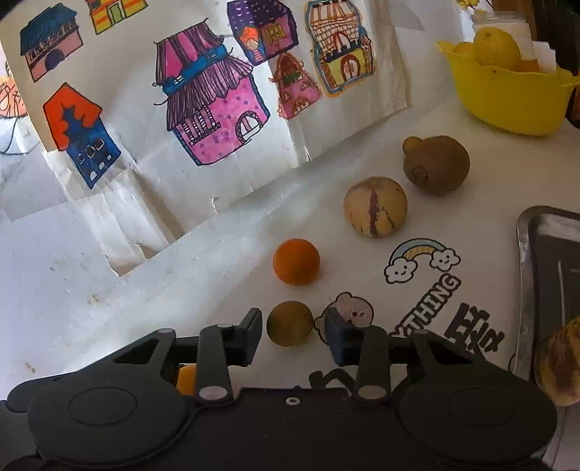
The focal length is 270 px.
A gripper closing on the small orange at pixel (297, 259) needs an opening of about 3.3 cm.
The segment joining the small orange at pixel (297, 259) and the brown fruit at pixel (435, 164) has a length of 13.8 cm.
